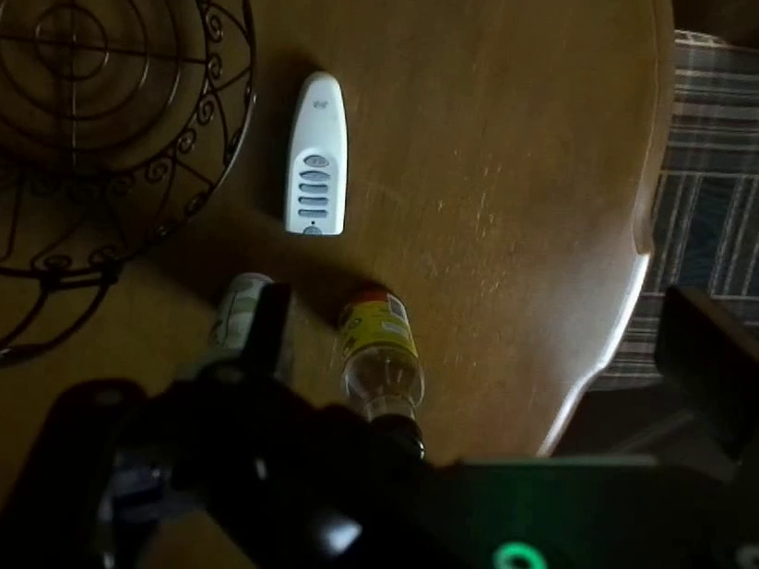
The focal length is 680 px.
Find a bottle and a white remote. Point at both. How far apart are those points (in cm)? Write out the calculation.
Bottle: pixel (383, 372), depth: about 48.5 cm
White remote: pixel (317, 160), depth: about 53.9 cm
Offset across the image: about 16.6 cm
Depth offset = 53.9 - 48.5 = 5.4 cm
Total distance = sqrt(offset across the image^2 + depth offset^2) = sqrt(16.6^2 + 5.4^2) = 17.5 cm
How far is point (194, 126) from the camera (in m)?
0.537
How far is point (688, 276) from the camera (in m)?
0.931
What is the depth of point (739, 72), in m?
0.840
